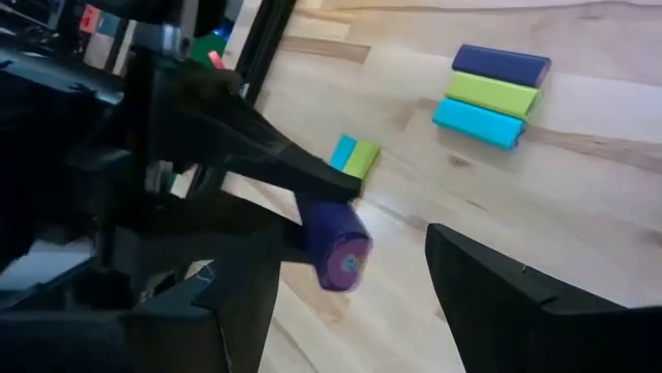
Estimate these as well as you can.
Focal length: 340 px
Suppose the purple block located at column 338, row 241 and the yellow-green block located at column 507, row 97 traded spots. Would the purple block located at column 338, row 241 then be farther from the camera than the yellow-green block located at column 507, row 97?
yes
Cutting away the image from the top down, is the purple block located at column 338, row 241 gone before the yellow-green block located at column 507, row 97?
no
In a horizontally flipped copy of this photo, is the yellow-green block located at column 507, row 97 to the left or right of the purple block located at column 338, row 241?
left
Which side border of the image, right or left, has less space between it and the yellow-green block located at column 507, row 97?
right
